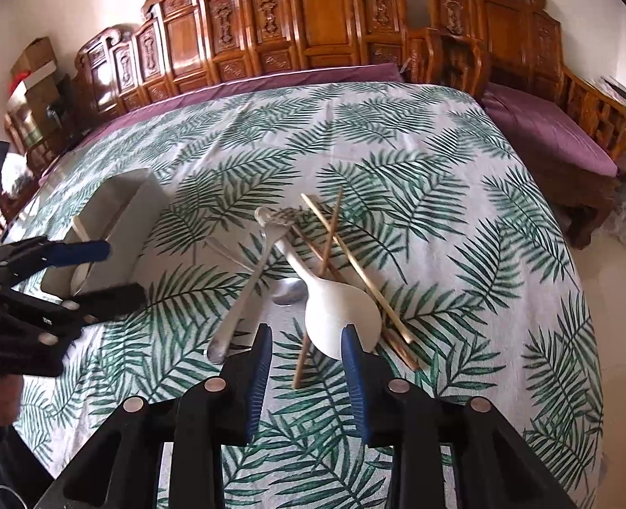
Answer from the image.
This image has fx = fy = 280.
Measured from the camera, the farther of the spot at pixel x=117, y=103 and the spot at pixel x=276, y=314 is the spot at pixel x=117, y=103.
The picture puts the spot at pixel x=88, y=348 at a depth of 21.2 centimeters.
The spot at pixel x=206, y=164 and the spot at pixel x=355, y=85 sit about 36.5 centimeters from each other.
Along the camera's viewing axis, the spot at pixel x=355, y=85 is 50.8 centimeters out.
